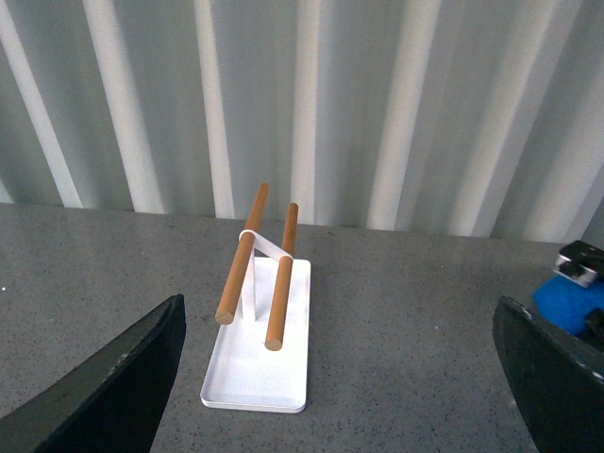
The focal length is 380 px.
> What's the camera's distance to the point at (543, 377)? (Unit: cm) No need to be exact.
8 cm
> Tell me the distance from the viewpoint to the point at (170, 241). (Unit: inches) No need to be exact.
25 in
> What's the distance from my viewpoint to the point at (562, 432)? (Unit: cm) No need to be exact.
8 cm
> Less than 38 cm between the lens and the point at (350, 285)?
no
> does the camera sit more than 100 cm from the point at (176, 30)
no
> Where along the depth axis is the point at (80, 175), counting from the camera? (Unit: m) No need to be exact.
0.68 m
